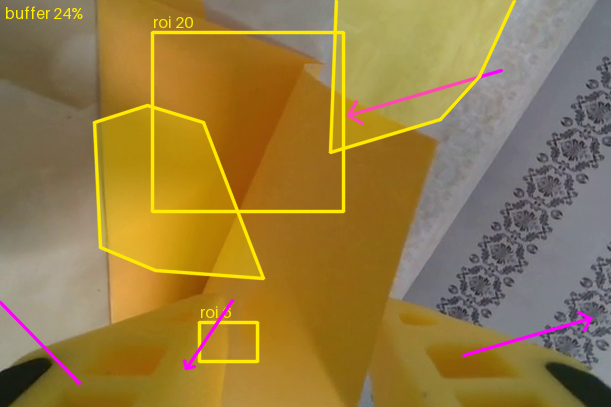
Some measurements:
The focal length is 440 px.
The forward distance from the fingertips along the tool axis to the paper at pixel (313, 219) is 9 millimetres.
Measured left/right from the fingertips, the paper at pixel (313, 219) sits 3 millimetres to the right.
